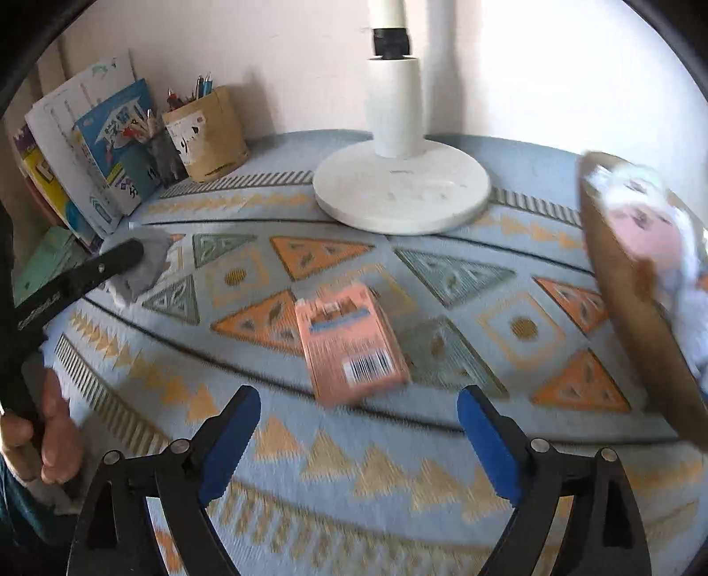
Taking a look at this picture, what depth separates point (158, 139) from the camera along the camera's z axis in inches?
10.20

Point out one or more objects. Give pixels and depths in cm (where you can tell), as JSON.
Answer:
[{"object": "pink snack packet", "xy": [350, 341], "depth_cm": 12.1}, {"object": "woven basket", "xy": [629, 288]}]

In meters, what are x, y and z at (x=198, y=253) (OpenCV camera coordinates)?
(-0.139, -0.050, 0.206)

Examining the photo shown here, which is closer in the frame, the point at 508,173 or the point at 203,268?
the point at 203,268

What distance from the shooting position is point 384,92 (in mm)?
173

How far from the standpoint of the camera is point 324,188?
0.670 feet

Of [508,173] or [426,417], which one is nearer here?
[426,417]

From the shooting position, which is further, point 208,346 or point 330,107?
point 330,107

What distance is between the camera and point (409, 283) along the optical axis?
15.9cm

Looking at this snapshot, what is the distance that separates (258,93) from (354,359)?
35.9 centimetres

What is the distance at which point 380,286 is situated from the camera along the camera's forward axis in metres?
0.160

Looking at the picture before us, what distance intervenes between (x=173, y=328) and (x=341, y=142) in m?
0.272

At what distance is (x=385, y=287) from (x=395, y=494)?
4.37 inches

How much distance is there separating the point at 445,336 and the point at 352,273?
0.069 metres

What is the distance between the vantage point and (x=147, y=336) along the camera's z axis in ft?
0.535

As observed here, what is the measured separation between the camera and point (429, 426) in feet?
0.372

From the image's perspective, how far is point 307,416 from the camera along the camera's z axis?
122 mm

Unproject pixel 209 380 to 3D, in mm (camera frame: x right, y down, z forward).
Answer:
(-85, 40, 138)
